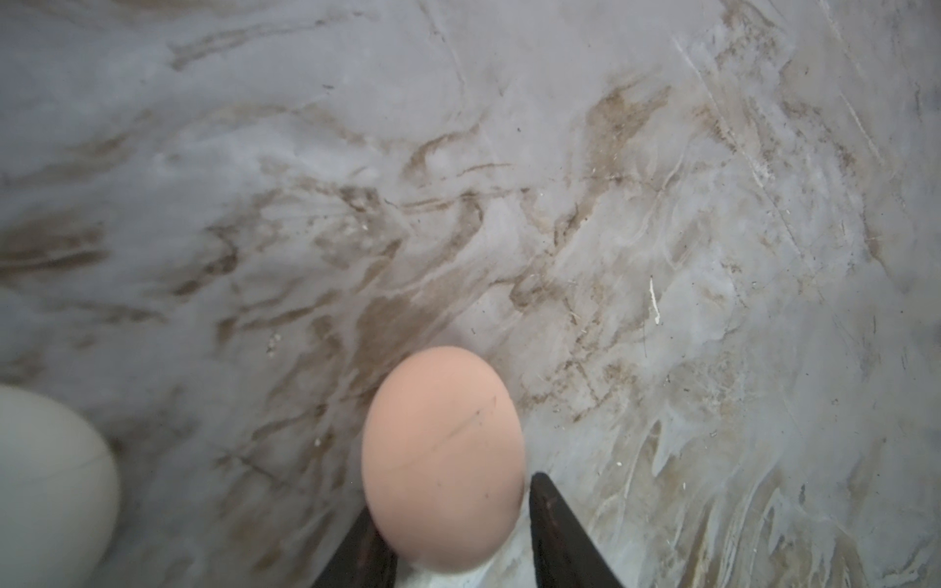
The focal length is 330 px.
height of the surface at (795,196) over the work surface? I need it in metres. 0.000 m
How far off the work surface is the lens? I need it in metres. 0.102 m
